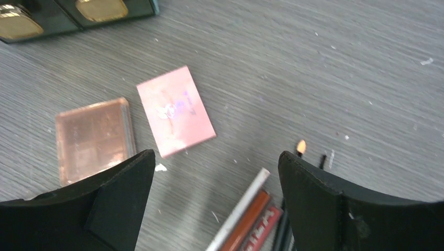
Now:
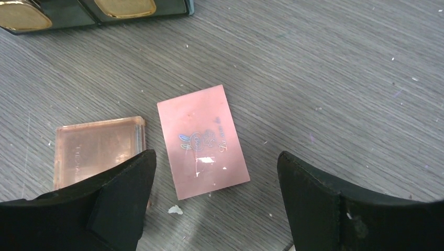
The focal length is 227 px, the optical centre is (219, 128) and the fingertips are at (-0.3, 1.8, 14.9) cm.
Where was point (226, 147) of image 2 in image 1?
[194, 113]
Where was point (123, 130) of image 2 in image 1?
[111, 110]
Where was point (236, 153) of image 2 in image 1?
[203, 117]
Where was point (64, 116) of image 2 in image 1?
[59, 106]
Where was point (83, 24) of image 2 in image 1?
[68, 29]
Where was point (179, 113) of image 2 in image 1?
[155, 91]
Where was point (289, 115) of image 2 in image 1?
[242, 84]
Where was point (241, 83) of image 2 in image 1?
[202, 64]
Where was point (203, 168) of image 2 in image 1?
[178, 130]
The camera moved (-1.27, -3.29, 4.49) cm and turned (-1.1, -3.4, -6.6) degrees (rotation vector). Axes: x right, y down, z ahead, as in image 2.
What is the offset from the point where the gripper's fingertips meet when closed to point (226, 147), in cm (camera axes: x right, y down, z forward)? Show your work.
Match in image 1: (194, 113)
Lens distortion: small
Without the rotation = (194, 113) rotated by (1.1, 3.4, 6.6) degrees = (210, 107)
Disparity in y = 107 - 147 = -40 px
Pixels from centre = 107 - 128 = -21 px
Depth = (focal length × move down - pixels from centre × move ahead) / disparity = (227 × (-3.29) - (-21) × 4.49) / (-40) = (-746.83 - (-94.29)) / (-40) = -652.54 / (-40) = 16.3 cm
Right of the camera = (x - centre x) × depth / focal length = (226 - 219) × 16.3 / 227 = 0.5 cm
Down from the camera = (y - centre y) × depth / focal length = (147 - 128) × 16.3 / 227 = 1.4 cm
Offset = (right, down, depth) - fingertips = (0.5, 1.4, 16.3) - (-0.3, 1.8, 14.9) = (0.8, -0.4, 1.4) cm
If I closed now, would that point be between the fingertips? maybe
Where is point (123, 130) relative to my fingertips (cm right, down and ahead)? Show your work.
Match in image 1: (111, 110)
Lens distortion: small
Without the rotation = (111, 110) rotated by (1.1, 3.4, 6.6) degrees = (130, 95)
Disparity in y = 95 - 130 = -35 px
Pixels from centre = 95 - 128 = -33 px
Depth = (focal length × move down - pixels from centre × move ahead) / disparity = (227 × (-3.29) - (-33) × 4.49) / (-35) = (-746.83 - (-148.17)) / (-35) = -598.66 / (-35) = 17.1 cm
Right of the camera = (x - centre x) × depth / focal length = (123 - 219) × 17.1 / 227 = -7.2 cm
Down from the camera = (y - centre y) × depth / focal length = (130 - 128) × 17.1 / 227 = 0.2 cm
Offset = (right, down, depth) - fingertips = (-7.2, 0.2, 17.1) - (-0.3, 1.8, 14.9) = (-6.9, -1.6, 2.2) cm
If I closed now, would that point be between the fingertips? no
